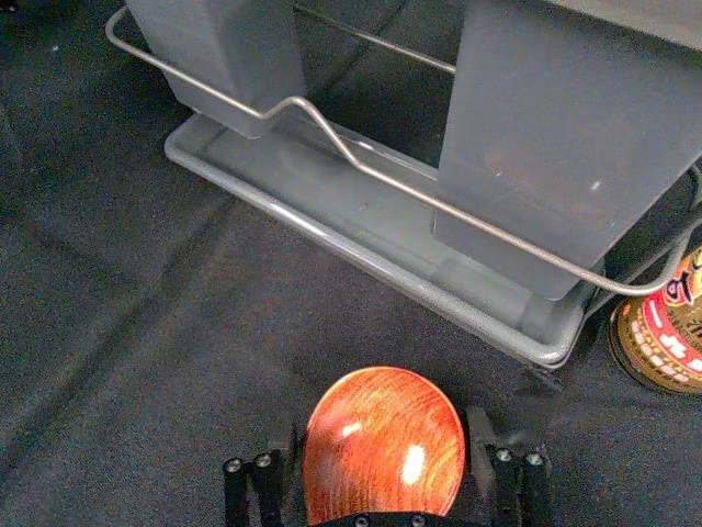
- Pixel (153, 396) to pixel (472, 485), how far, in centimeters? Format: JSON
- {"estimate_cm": 14.9}
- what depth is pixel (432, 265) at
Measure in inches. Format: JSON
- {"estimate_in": 8.2}
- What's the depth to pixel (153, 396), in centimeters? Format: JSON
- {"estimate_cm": 20.2}
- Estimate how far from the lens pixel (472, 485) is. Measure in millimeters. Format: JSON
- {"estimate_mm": 180}
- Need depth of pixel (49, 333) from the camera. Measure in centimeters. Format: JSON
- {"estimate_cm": 21.7}
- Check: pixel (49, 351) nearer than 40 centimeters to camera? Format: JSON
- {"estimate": true}
